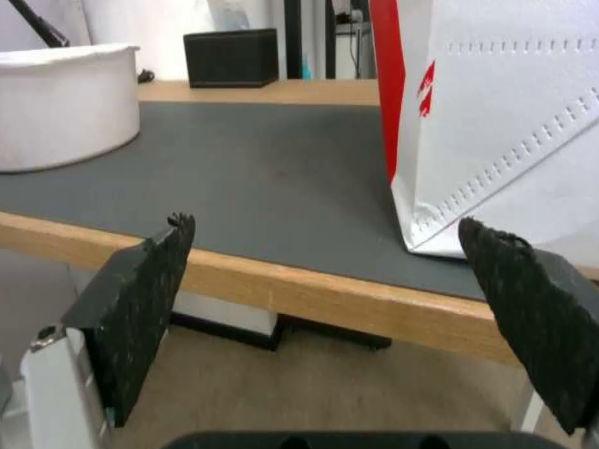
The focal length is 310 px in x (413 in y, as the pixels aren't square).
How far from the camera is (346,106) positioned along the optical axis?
0.56 meters

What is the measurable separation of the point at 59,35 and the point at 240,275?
918 millimetres

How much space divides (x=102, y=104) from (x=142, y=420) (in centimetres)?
94.3

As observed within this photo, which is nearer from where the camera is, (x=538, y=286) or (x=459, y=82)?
(x=538, y=286)

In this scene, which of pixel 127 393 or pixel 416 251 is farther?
pixel 416 251

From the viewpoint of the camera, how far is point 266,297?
23.8cm

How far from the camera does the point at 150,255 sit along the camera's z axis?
0.301 ft

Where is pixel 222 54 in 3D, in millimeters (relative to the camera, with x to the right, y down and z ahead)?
(-184, -304, 748)

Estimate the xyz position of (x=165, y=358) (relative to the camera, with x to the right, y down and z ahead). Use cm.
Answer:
(-52.7, 39.5, 122.7)

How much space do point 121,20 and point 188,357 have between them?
90.3 cm

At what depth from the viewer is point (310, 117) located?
51.8 cm

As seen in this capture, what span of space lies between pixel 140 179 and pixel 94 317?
1.060 feet

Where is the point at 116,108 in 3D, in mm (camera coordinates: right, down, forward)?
(-235, -112, 402)

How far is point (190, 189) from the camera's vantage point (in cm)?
33.0

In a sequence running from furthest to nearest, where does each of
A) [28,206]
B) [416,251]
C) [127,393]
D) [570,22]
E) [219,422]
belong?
[219,422] > [28,206] > [416,251] > [570,22] > [127,393]

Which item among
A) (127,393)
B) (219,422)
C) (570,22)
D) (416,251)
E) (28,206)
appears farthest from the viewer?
(219,422)

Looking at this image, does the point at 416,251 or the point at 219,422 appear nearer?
the point at 416,251

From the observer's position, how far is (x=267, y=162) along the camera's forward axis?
1.225 ft

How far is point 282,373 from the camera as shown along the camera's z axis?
3.708 feet

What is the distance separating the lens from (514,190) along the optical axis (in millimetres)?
189

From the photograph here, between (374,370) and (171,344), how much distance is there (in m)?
0.81

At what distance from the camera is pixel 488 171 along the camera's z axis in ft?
0.63

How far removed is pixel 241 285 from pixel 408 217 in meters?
0.13
